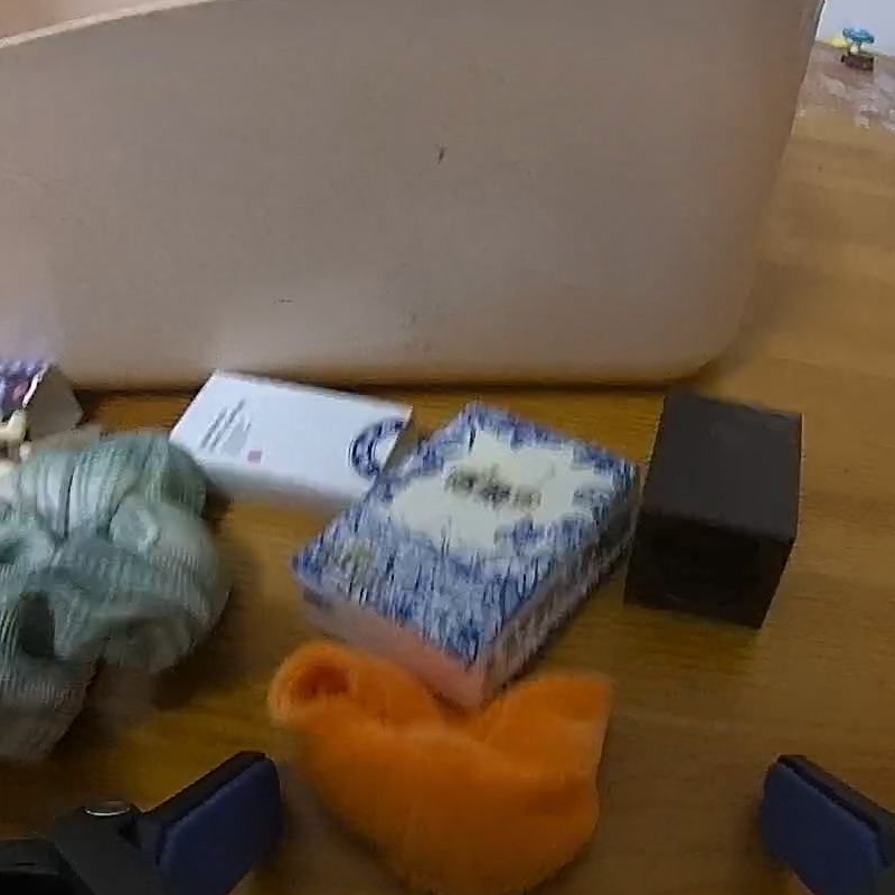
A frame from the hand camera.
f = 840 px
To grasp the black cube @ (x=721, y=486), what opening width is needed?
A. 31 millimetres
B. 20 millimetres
A
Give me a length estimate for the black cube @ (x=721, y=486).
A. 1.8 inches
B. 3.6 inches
A
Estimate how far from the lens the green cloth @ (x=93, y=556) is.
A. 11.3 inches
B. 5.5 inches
B
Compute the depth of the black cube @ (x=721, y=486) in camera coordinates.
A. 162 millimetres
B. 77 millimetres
A
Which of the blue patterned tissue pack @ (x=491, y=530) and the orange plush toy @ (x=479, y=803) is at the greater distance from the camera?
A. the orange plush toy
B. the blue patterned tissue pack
B
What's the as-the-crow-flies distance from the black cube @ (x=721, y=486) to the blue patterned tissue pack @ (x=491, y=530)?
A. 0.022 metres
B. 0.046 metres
B
